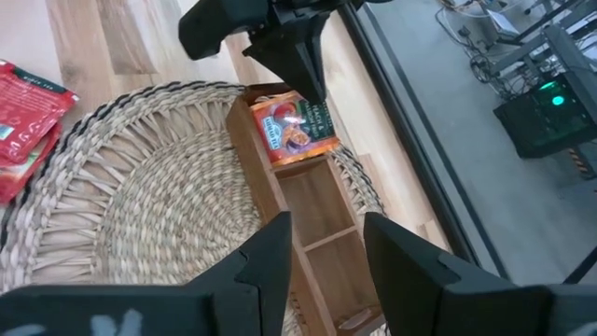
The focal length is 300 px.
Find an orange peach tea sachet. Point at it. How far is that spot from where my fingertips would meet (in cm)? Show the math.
Where the fingertips would meet: at (329, 222), depth ≈ 10.9 cm
Orange peach tea sachet: at (295, 125), depth ≈ 30.6 cm
Ahead = object depth - fingertip depth = 30.6 - 10.9 = 19.7 cm
Right of the fingertips ≈ -1.5 cm
Down from the fingertips ≈ -6.4 cm
Straight-line distance = √(ahead² + right² + down²) = √(19.7² + (-1.5)² + (-6.4)²) = 20.8 cm
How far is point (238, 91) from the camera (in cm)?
36.0
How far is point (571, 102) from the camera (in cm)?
202.8
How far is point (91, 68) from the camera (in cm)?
29.6
